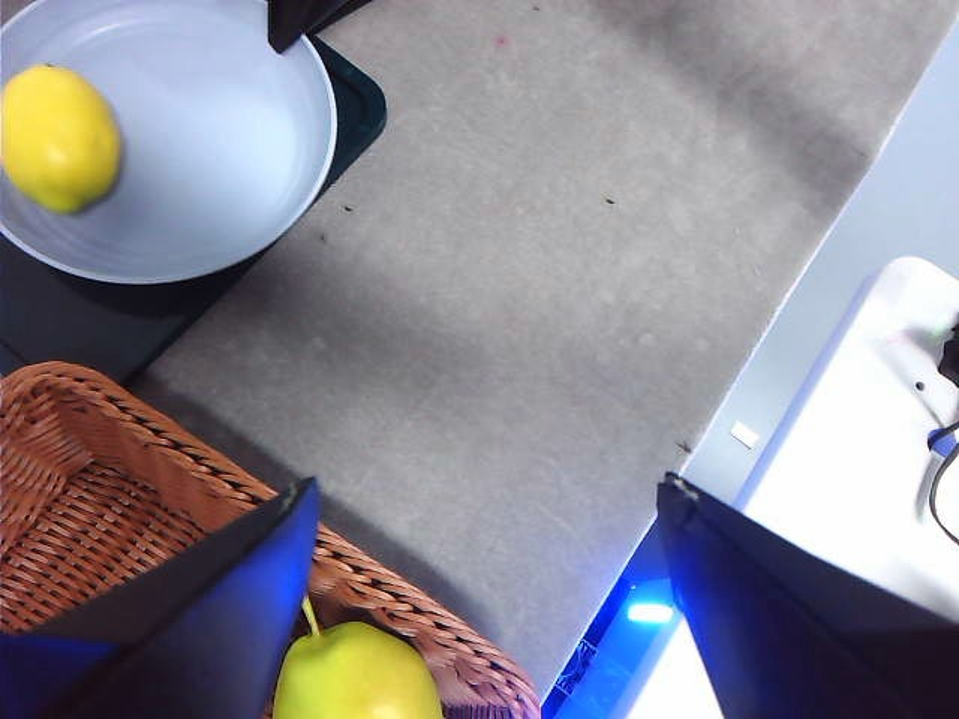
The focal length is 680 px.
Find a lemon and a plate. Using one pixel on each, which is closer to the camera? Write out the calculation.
Lemon: at (62, 137), depth ≈ 35.1 cm
Plate: at (225, 134), depth ≈ 42.0 cm
Depths: 35.1 < 42.0
Answer: lemon
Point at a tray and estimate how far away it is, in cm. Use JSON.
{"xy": [62, 322], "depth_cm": 37.8}
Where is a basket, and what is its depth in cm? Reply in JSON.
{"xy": [105, 493], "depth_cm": 35.8}
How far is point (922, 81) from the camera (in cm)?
49.4
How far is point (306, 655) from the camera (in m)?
0.074
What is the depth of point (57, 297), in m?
0.382
